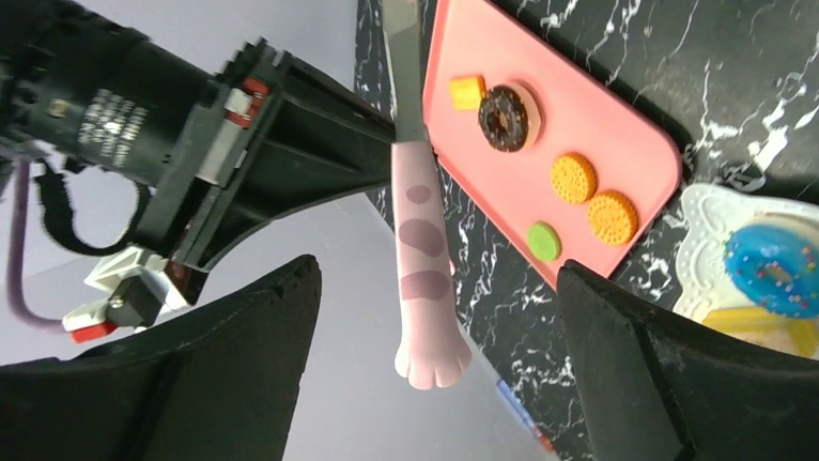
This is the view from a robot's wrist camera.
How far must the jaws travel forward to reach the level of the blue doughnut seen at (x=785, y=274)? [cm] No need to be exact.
Around 6 centimeters to go.
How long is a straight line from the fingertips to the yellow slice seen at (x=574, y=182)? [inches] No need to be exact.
The yellow slice seen at (x=574, y=182) is 12 inches away.
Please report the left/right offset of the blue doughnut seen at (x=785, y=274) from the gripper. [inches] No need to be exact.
Around 8 inches right.
